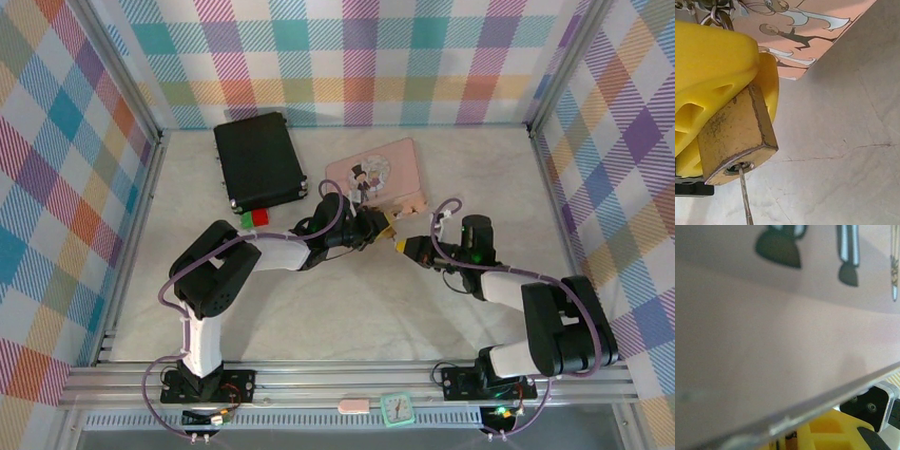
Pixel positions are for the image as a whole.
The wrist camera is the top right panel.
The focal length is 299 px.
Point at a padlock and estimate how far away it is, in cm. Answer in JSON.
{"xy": [739, 140], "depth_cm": 9.4}
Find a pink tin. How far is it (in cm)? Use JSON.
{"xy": [819, 0], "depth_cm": 11.1}
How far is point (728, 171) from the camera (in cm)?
10.0
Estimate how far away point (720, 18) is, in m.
0.12
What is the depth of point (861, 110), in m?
0.19
